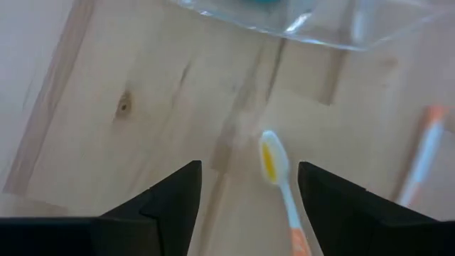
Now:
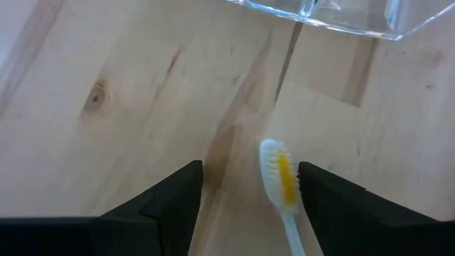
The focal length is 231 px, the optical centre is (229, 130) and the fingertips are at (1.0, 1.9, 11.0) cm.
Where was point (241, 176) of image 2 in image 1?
[243, 163]
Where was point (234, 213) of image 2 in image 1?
[239, 192]
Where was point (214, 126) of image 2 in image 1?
[220, 125]
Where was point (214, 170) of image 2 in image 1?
[220, 159]
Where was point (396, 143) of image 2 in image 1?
[360, 131]
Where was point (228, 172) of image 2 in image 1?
[232, 160]
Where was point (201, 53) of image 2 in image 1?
[206, 66]
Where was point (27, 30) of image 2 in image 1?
[61, 49]
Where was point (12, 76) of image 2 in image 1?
[54, 89]
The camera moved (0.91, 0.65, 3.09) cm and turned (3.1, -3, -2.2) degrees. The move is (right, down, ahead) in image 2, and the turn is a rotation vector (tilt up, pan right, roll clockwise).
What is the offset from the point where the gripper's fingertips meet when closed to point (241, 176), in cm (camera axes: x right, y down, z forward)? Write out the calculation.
Match in image 1: (243, 163)
Lens distortion: small, but the shift is too small to rely on once the turn is undone
Depth ≈ 11.3 cm
Right of the camera = (x - centre x) × depth / focal length = (241 - 229) × 11.3 / 231 = 0.6 cm
Down from the camera = (y - centre y) × depth / focal length = (176 - 130) × 11.3 / 231 = 2.3 cm
From the fingertips = (right, down, depth) - fingertips = (0.6, 2.3, 11.3) - (1.0, 1.9, 11.0) = (-0.4, 0.4, 0.3) cm
Between the fingers? yes
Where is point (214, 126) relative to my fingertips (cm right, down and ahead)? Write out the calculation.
Match in image 1: (220, 125)
Lens distortion: small
Corrected for the turn = (220, 125) rotated by (-3.1, 3, 2.2) degrees = (232, 137)
Shift in x = 232 - 214 = 18 px
Pixels from centre = 232 - 229 = 3 px
Depth = (focal length × move right - pixels from centre × move ahead) / shift = (231 × 0.91 - 3 × 3.09) / 18 = (210.21 - 9.27) / 18 = 200.94 / 18 = 11.2 cm
Right of the camera = (x - centre x) × depth / focal length = (214 - 229) × 11.2 / 231 = -0.7 cm
Down from the camera = (y - centre y) × depth / focal length = (126 - 130) × 11.2 / 231 = -0.2 cm
From the fingertips = (right, down, depth) - fingertips = (-0.7, -0.2, 11.2) - (1.0, 1.9, 11.0) = (-1.7, -2.1, 0.2) cm
Between the fingers? no
